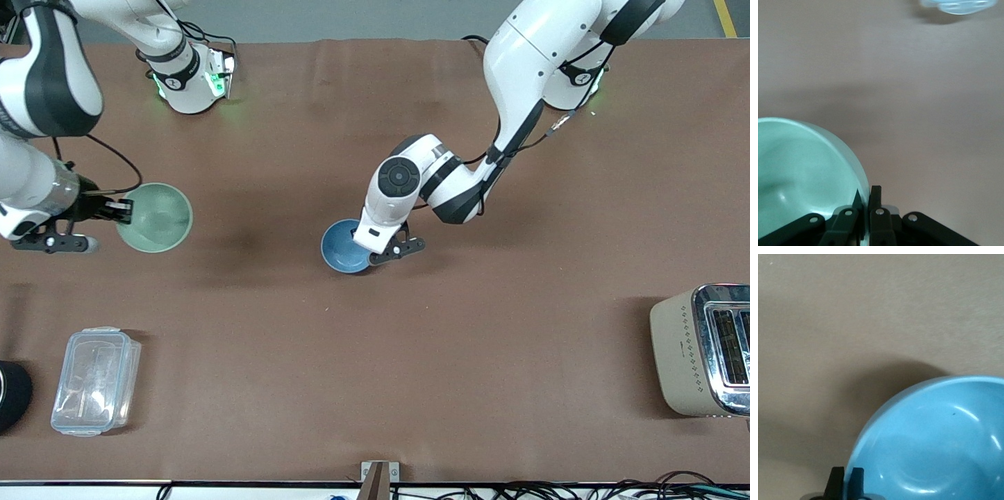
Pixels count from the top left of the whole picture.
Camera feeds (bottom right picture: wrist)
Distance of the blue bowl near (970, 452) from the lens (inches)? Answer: 7.3 inches
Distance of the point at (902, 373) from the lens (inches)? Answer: 7.0 inches
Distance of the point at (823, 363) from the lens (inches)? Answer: 6.6 inches
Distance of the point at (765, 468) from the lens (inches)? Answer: 6.9 inches
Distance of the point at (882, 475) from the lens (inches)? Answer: 7.0 inches
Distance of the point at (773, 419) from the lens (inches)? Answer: 6.7 inches
